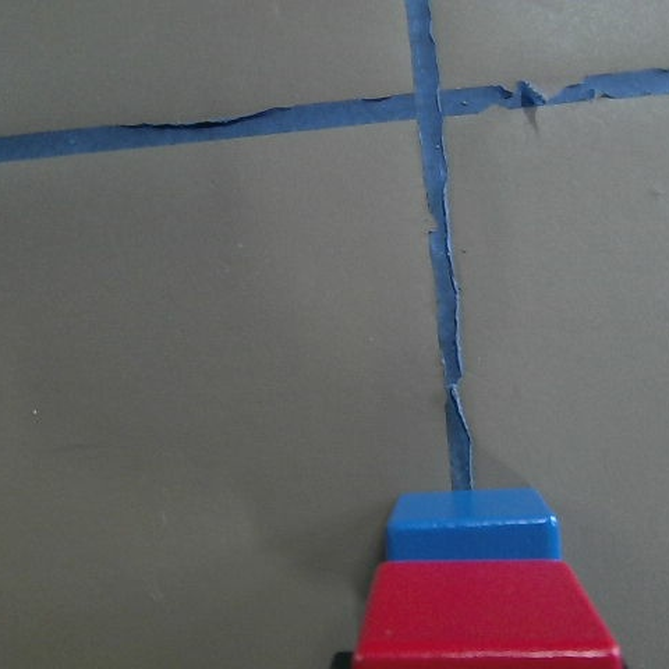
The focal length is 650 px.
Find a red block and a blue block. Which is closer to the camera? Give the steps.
Red block: pixel (487, 613), depth ≈ 14.1 cm
Blue block: pixel (470, 524), depth ≈ 18.5 cm
Depths: 14.1 < 18.5
Answer: red block
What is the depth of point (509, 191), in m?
0.240
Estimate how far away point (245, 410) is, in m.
0.238
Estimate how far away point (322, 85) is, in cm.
24.4
